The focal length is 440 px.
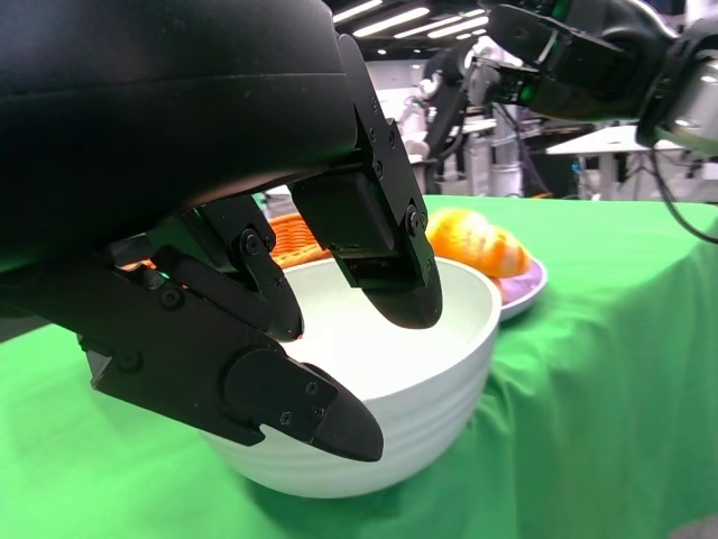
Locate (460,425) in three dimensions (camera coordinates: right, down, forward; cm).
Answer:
(4.6, 7.6, 21.5)

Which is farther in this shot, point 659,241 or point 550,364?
point 659,241

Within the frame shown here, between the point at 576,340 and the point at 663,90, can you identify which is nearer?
the point at 663,90

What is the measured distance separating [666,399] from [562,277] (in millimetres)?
176

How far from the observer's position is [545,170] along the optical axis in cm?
303.9

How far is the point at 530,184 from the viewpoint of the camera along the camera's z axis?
2.829 metres

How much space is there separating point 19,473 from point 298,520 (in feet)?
0.711

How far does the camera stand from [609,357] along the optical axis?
1.323 feet

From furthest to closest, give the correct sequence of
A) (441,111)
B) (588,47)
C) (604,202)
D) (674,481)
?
(441,111) → (604,202) → (674,481) → (588,47)

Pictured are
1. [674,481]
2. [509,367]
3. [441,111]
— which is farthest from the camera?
[441,111]

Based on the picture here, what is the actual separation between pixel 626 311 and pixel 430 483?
291mm

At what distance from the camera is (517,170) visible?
2.677 m

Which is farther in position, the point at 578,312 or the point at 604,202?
the point at 604,202

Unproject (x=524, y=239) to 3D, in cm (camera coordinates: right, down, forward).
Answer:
(22.4, -4.3, 61.7)

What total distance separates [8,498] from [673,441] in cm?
62.0

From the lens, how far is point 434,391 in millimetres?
177

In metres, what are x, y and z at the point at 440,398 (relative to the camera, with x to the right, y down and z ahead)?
(0.032, 0.054, 0.186)

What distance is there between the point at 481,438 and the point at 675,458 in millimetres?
365

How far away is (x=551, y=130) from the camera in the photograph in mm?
3182

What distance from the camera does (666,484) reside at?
1.605ft

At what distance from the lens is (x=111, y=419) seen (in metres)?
0.350

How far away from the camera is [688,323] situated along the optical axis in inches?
19.83

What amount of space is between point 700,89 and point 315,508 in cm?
33.4
